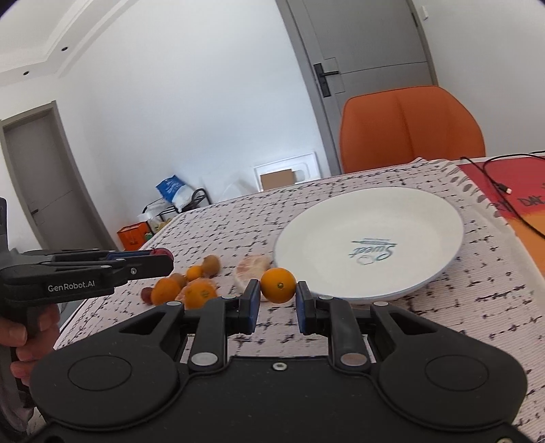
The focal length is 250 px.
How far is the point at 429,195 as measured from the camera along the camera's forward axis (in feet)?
0.89

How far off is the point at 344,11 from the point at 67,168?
2.90 m

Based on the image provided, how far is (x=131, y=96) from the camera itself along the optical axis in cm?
174.2

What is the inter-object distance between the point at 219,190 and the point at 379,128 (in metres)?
1.56

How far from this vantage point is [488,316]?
0.14 m

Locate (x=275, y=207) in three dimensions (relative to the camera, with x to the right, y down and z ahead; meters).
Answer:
(-0.008, -0.032, 0.471)

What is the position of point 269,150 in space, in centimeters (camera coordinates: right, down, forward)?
(-7.6, -53.7, 177.4)

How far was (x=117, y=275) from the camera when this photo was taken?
0.14m

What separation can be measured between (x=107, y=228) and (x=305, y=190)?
8.915ft

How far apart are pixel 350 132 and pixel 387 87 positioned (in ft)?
3.45

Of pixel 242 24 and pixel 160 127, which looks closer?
pixel 242 24

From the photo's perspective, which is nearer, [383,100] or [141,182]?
[383,100]

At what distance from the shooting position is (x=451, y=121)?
1.987 feet

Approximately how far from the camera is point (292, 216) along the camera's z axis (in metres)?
0.42

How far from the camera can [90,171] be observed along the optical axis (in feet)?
7.11

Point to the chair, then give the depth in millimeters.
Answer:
(412,130), 683 millimeters

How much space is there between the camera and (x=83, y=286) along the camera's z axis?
0.12 meters

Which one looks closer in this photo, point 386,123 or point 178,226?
point 178,226
